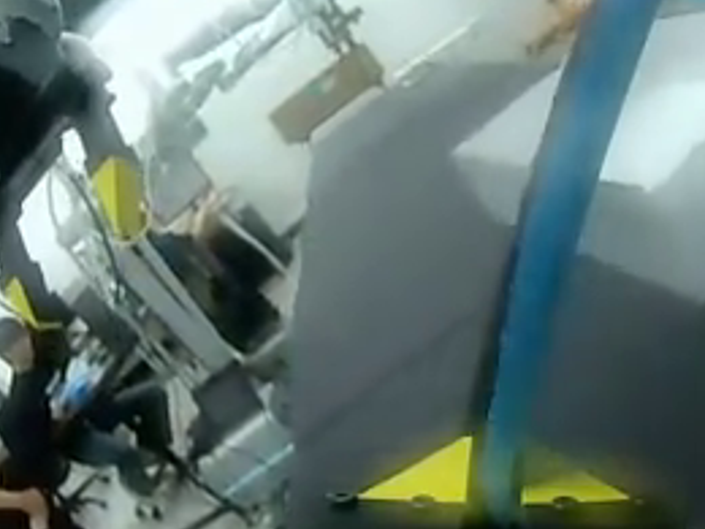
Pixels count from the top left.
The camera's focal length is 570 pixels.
- the spot at (315, 215) compared to the spot at (619, 413), nearer: the spot at (619, 413)
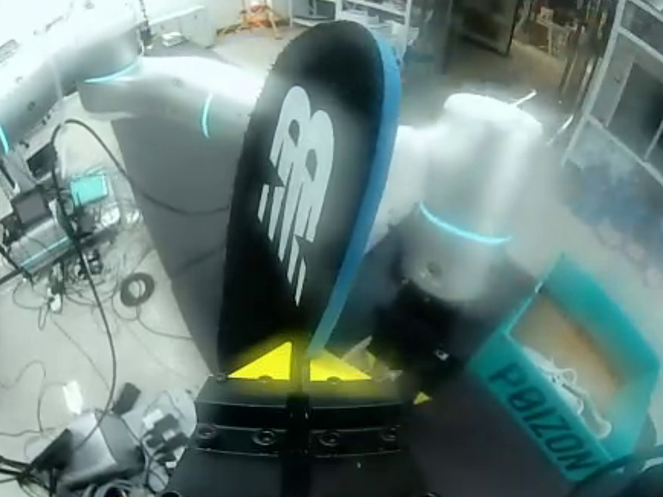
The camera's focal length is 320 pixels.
- the spot at (43, 289) compared to the spot at (526, 11), nearer: the spot at (43, 289)
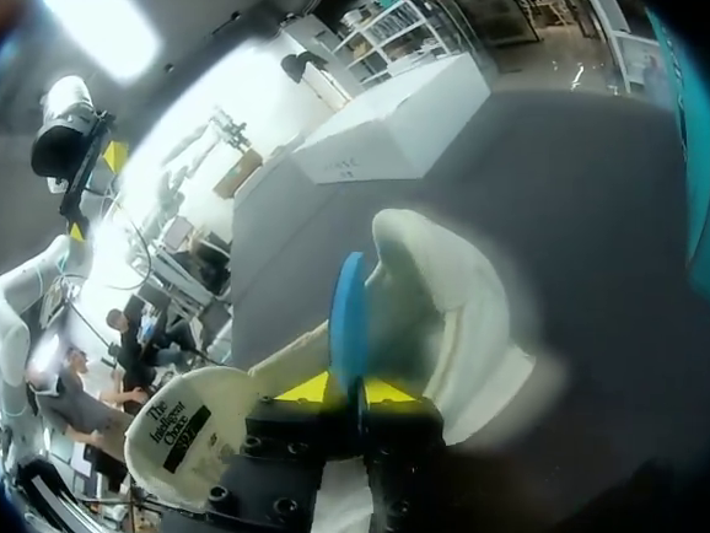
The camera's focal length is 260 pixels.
- the spot at (446, 145) compared to the spot at (216, 248), nearer: the spot at (446, 145)
